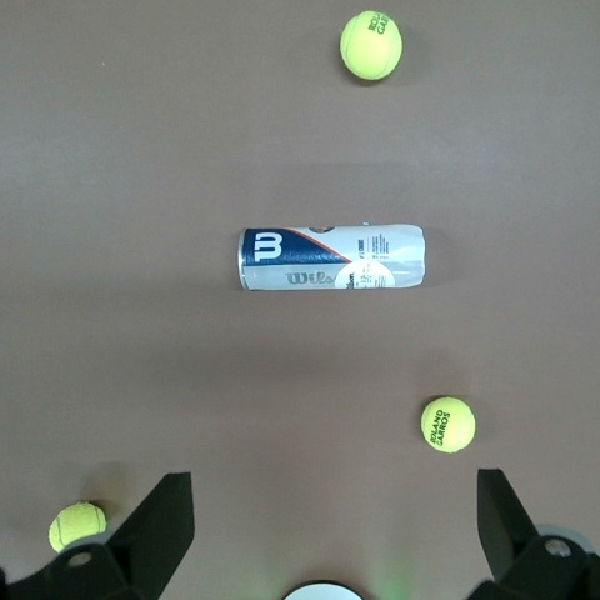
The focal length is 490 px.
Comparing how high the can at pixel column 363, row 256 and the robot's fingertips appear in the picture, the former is higher.
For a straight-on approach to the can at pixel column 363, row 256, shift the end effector 9 mm right and 66 mm up.
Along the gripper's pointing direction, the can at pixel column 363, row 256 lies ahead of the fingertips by 391 mm.
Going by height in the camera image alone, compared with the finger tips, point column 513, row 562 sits lower.
